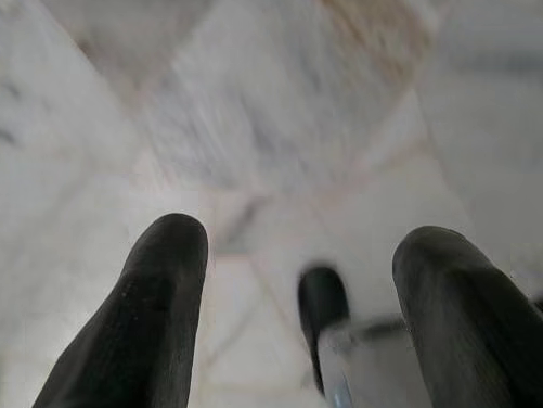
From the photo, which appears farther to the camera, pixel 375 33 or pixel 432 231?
pixel 375 33

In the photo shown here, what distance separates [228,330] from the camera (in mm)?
634

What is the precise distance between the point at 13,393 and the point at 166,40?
581 mm

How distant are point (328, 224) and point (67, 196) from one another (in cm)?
39.5

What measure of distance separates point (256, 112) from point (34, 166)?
13.79 inches

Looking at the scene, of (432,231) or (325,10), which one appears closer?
(432,231)

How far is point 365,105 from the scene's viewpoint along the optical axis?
64.6 centimetres

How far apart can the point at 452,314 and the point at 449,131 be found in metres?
0.617

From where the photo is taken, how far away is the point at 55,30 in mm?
686

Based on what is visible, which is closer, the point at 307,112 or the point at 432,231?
the point at 432,231

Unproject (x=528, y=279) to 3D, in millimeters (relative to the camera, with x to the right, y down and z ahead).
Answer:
(366, 108, 617)

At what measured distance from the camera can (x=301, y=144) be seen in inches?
25.43

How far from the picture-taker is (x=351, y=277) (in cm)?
62.6

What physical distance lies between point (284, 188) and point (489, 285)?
0.572 m

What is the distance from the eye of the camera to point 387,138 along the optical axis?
64.0 centimetres

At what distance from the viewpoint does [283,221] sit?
0.639 m

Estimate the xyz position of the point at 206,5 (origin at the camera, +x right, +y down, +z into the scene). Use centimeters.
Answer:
(-9.7, -29.6, 67.3)

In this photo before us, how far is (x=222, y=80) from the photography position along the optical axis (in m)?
0.662

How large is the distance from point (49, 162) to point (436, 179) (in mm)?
577

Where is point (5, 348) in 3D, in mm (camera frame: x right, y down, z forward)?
(-405, 221, 656)

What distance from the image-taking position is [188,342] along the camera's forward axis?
9.1 cm
